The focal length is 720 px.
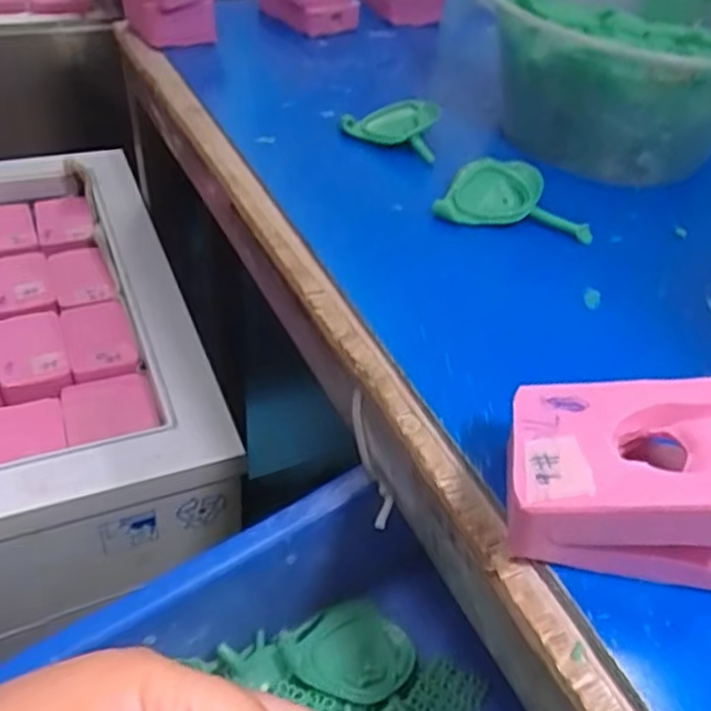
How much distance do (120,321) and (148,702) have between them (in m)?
0.407

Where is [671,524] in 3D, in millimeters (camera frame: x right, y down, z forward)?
(80, 43, 181)

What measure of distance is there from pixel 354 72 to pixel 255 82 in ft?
0.228

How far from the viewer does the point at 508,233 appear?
1.094 ft

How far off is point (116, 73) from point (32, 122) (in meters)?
0.147

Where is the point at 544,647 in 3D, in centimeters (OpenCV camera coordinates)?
(5.1, 7.9, 19.4)

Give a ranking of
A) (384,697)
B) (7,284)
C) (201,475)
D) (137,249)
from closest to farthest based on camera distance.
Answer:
(384,697) → (201,475) → (7,284) → (137,249)

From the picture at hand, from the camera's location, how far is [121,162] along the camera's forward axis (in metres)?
0.673

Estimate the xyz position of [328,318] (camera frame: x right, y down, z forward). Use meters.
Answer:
(-0.011, -0.015, 0.288)

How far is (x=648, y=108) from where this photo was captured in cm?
34.9

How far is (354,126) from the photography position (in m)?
0.398

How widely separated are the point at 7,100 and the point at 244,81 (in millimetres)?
484

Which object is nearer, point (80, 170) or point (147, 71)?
point (147, 71)

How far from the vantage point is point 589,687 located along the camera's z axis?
0.187 m

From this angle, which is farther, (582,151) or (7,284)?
(7,284)

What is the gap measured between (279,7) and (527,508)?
1.451 ft

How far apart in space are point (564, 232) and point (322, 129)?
152 millimetres

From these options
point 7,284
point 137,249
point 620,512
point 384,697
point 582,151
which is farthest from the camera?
point 137,249

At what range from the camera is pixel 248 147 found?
385 millimetres

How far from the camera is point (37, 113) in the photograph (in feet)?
2.677

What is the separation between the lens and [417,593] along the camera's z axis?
1.093ft

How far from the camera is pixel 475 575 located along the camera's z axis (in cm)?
23.4

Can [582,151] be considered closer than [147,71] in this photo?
Yes
